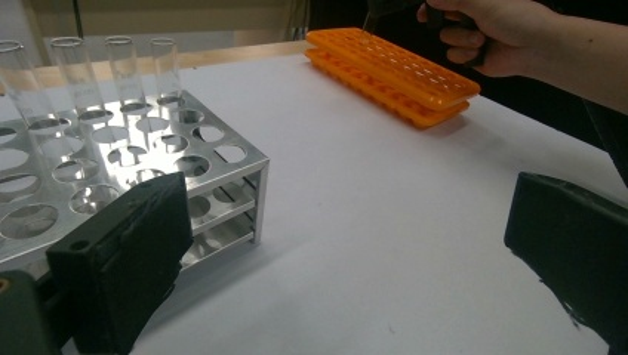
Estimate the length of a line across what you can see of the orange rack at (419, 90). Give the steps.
True size ≈ 24.5 cm
Opposite edges: (307, 39), (460, 111)
Size in pixels = √((460 - 307)² + (111 - 39)²) = 169 px
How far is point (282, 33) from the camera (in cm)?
185.2
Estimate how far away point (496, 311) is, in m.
0.221
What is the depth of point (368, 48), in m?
0.484
